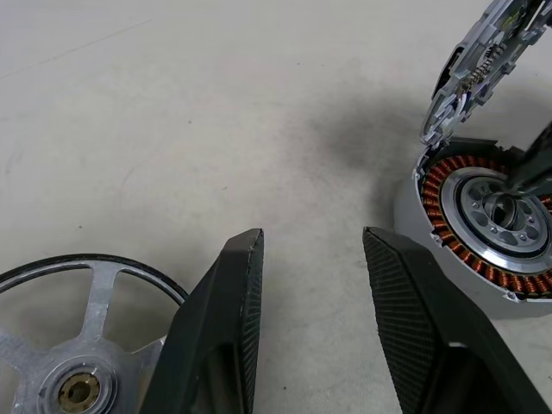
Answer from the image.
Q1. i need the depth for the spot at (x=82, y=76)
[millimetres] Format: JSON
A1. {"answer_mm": 203}

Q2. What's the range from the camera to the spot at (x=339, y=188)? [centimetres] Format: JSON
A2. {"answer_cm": 18.6}

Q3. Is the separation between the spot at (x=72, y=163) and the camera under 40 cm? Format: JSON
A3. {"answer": true}

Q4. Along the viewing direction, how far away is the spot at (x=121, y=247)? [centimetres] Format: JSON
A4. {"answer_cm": 14.5}

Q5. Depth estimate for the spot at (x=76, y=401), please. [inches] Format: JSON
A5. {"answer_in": 3.9}

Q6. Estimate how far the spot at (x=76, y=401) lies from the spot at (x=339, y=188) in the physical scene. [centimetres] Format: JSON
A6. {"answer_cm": 14.4}

